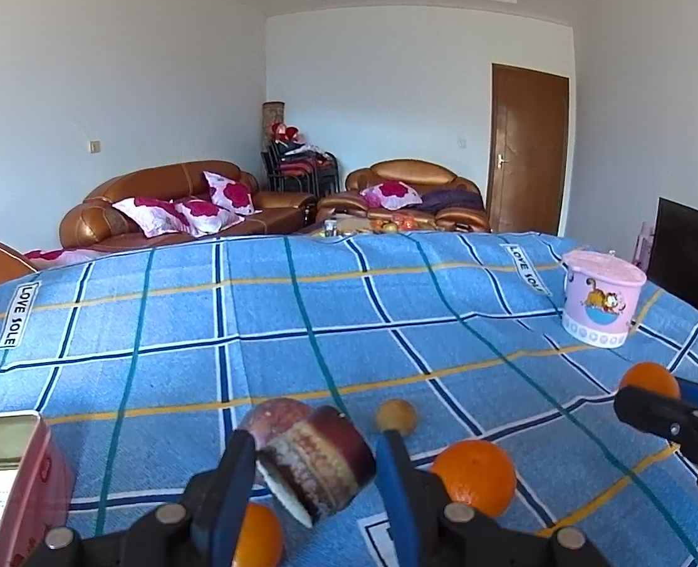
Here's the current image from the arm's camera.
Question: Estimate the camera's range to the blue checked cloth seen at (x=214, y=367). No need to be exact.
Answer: 283 mm

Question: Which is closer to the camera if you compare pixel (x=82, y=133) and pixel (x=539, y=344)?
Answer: pixel (x=539, y=344)

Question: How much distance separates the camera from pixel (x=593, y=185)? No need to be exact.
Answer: 3312 mm

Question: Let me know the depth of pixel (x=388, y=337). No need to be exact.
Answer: 342 mm

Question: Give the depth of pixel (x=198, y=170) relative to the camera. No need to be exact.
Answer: 2979 mm

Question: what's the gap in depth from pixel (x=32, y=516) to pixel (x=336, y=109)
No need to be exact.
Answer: 4045 mm

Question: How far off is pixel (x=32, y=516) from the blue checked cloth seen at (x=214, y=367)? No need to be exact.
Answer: 185 mm

